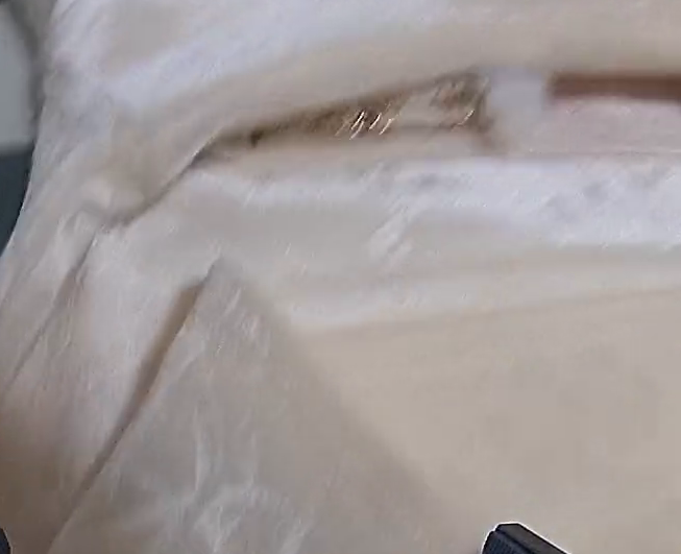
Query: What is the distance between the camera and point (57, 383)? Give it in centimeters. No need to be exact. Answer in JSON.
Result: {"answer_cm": 17}
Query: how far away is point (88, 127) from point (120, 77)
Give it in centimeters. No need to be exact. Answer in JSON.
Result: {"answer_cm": 2}
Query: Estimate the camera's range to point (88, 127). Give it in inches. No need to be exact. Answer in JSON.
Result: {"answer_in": 8}
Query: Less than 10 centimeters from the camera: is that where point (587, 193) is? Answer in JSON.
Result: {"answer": false}
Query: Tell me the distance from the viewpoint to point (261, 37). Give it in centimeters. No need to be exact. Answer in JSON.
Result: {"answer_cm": 23}
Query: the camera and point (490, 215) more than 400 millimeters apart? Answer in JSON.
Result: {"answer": false}
